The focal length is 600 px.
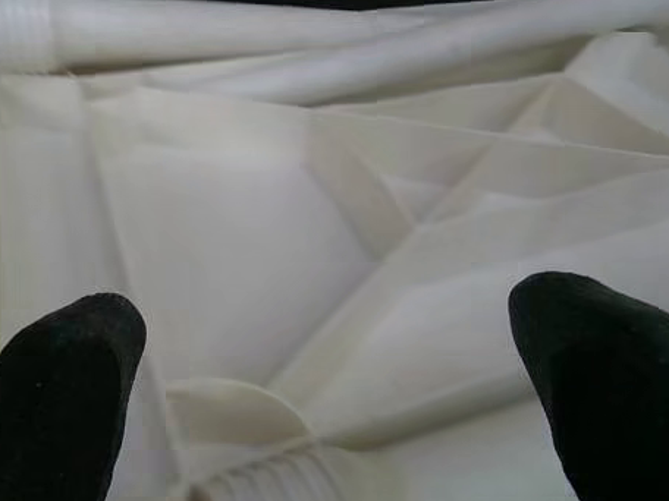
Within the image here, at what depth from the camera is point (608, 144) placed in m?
0.377

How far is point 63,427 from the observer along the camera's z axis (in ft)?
0.225

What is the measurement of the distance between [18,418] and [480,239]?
248 mm

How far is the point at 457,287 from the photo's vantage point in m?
0.273

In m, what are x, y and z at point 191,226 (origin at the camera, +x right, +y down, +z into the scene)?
(-0.068, -0.011, 0.283)

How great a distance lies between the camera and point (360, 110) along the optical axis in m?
0.342

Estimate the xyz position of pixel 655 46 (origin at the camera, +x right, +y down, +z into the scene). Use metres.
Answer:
(0.242, -0.155, 0.471)

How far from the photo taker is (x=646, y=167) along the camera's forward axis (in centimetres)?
33.7

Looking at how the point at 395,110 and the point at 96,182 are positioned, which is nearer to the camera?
the point at 96,182

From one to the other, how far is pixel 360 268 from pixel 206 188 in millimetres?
94

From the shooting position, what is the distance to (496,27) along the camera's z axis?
1.348 ft

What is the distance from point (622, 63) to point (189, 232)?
14.10 inches

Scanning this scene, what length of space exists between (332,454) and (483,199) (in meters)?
0.184

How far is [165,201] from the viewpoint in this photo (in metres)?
0.296

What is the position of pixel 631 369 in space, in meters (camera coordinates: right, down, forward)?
(0.035, 0.014, 0.075)

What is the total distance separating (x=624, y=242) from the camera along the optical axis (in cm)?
31.5

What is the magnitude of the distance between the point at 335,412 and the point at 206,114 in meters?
0.194

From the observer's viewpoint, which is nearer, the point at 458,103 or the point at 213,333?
the point at 213,333

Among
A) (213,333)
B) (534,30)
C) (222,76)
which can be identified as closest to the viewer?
(213,333)

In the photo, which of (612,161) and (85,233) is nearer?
(85,233)

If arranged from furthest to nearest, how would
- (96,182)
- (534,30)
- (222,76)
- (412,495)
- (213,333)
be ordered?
(534,30)
(222,76)
(96,182)
(213,333)
(412,495)

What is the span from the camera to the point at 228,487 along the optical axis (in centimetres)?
15.2

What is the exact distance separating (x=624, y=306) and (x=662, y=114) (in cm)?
40.8
